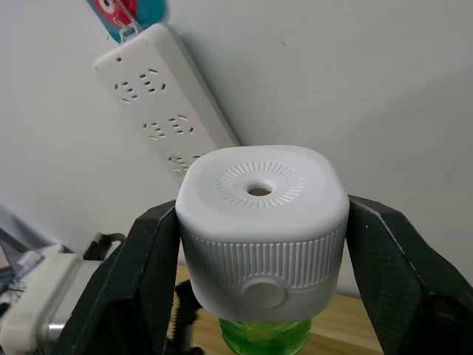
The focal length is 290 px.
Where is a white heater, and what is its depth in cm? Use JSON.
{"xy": [262, 229], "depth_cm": 7.8}
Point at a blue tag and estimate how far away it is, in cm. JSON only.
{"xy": [128, 14], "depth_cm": 22.8}
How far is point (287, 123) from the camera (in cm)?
24.1
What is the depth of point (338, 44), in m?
0.185
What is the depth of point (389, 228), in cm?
7.1
